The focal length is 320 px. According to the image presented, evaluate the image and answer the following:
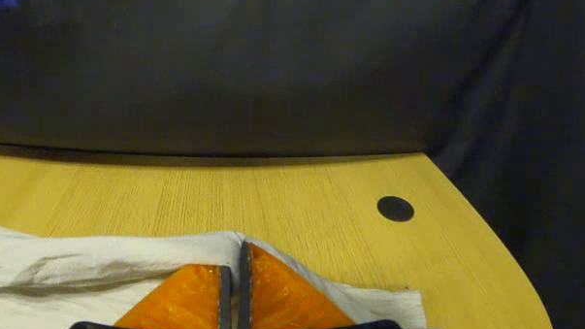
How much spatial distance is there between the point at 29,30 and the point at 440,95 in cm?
57.4

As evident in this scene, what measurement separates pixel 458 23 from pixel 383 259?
14.23 inches

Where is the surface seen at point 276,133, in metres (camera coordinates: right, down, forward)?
(-0.022, -0.047, 0.416)

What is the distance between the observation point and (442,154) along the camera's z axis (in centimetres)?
57.2

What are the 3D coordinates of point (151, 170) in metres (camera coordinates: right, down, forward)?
(-0.196, 0.014, 0.408)

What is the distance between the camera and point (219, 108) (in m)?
0.362

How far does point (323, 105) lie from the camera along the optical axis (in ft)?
1.308

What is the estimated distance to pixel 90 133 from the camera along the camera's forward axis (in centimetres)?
34.1

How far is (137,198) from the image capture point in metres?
0.358

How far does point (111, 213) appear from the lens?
0.326 metres

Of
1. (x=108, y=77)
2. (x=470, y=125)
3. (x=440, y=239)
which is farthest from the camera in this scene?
(x=470, y=125)

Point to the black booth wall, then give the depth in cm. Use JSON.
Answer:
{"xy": [192, 50], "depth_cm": 29.6}

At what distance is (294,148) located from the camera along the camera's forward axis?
17.77 inches

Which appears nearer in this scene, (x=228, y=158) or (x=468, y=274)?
(x=468, y=274)

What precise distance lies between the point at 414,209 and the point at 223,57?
34.9cm

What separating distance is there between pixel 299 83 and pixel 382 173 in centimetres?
22.7

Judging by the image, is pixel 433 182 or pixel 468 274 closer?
pixel 468 274

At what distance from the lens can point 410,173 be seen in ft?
1.653

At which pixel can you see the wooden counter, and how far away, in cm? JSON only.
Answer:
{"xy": [289, 206], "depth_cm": 40.2}
